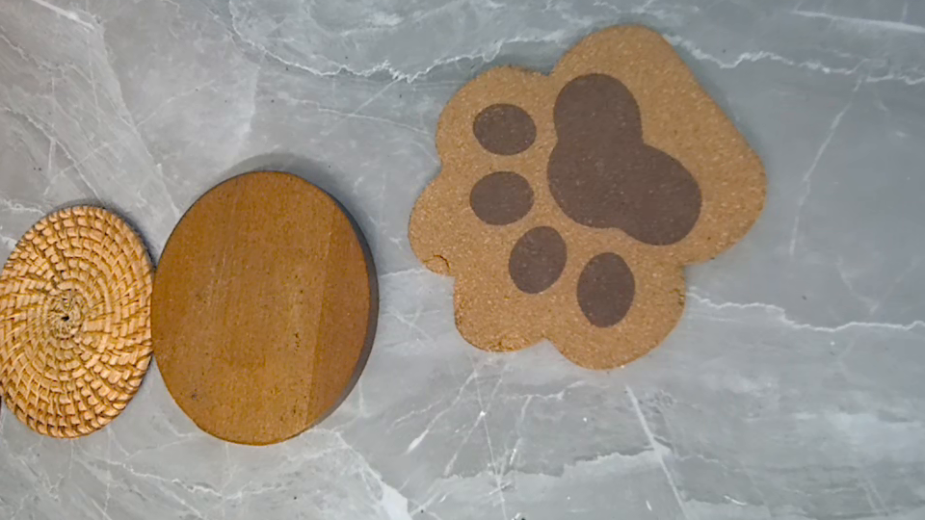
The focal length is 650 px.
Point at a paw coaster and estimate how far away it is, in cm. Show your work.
Pixel: (599, 180)
Edges: (454, 299), (709, 97)
Span in the image = sqrt((709 - 454)^2 + (299 - 97)^2) = 325 px
Actual span ≈ 11.5 cm
Distance = focal length * actual span / span in the image = 650 * 11.5 / 325 = 23.0 cm
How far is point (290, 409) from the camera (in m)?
0.267
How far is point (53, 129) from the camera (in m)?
0.354
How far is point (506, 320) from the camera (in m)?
0.246
